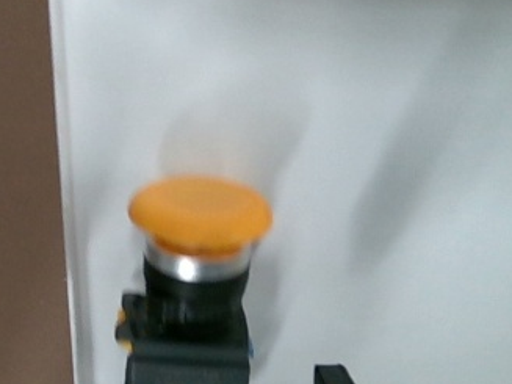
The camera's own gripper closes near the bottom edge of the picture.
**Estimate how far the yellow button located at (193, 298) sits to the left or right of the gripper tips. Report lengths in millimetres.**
right: 15

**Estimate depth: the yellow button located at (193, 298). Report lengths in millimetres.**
165

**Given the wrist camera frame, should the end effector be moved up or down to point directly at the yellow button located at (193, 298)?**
up

